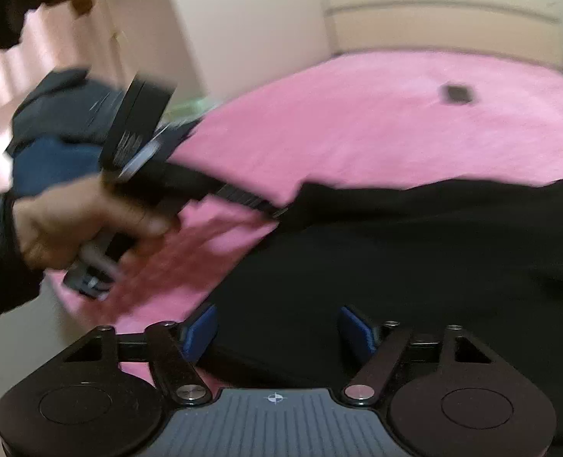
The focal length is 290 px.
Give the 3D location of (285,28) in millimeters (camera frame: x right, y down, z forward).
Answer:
(21, -978, 1154)

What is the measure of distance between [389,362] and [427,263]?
4.13 inches

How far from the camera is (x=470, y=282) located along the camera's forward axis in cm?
13.5

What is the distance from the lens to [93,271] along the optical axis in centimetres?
19.6

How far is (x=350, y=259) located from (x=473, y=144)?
0.23 m

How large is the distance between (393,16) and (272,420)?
6.171 ft

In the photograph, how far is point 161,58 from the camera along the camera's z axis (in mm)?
848

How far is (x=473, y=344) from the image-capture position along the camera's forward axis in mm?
71

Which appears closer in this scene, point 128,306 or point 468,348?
point 468,348

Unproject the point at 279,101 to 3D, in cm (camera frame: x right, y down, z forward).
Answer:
(-0.4, -27.8, 58.5)

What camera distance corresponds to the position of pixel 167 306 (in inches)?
7.96

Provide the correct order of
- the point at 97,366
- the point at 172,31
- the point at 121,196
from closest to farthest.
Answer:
the point at 97,366, the point at 121,196, the point at 172,31

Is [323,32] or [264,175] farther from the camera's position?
[323,32]

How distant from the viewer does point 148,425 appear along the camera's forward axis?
0.134 ft

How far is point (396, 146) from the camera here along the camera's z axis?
300 millimetres

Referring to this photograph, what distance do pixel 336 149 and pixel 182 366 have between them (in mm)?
307

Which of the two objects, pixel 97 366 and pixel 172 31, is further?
pixel 172 31

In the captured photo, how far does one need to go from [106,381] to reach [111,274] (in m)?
0.18

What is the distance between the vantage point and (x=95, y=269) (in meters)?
0.20

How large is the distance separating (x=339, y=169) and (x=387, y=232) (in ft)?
0.43

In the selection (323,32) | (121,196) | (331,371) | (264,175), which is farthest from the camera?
(323,32)

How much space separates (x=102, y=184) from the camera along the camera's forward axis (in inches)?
7.28

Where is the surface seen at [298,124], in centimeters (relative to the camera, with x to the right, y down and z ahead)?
(2.7, -16.1, 42.6)
